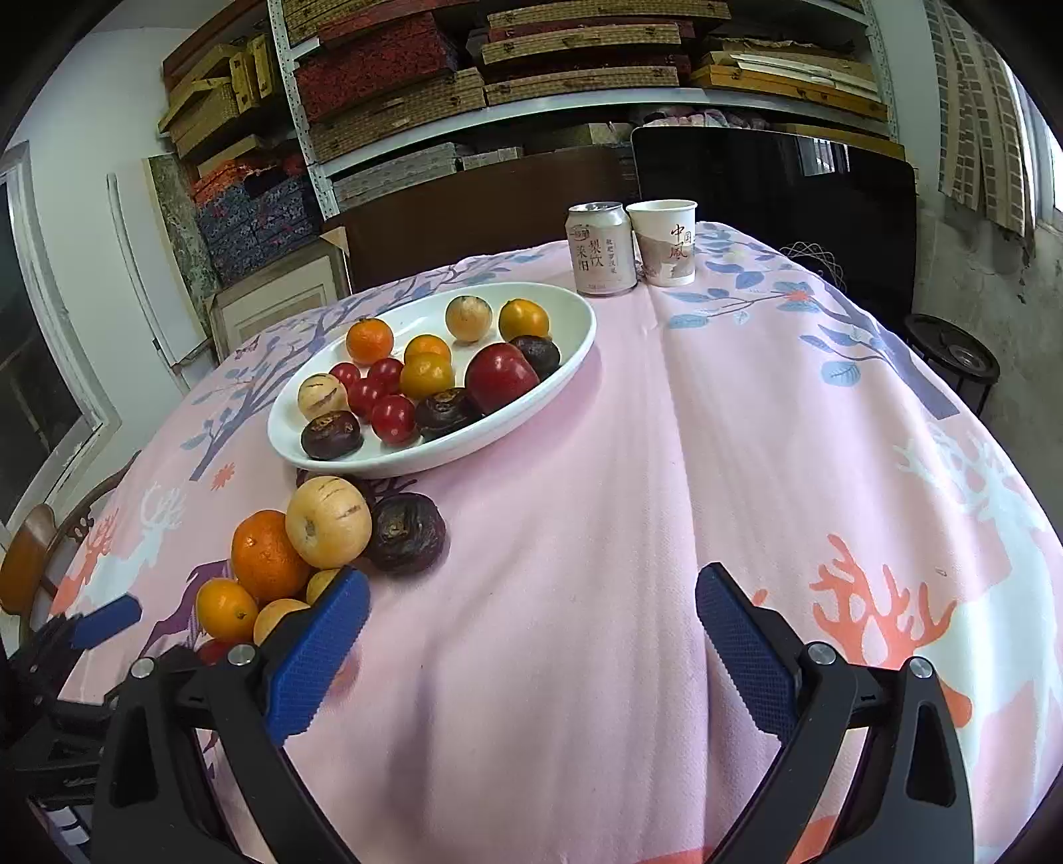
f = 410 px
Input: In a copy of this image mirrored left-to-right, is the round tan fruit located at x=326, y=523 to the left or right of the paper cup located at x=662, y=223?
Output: right
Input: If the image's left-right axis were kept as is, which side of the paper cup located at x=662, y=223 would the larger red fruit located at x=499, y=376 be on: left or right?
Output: left
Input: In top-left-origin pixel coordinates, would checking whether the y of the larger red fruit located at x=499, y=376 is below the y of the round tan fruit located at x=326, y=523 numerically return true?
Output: yes
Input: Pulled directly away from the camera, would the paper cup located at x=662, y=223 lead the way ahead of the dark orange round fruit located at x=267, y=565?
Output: yes
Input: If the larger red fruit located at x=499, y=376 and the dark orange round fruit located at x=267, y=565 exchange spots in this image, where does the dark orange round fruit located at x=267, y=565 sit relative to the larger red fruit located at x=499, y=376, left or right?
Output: right
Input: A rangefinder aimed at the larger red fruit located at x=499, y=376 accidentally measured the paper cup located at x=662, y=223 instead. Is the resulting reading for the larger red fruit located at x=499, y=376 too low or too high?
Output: too high
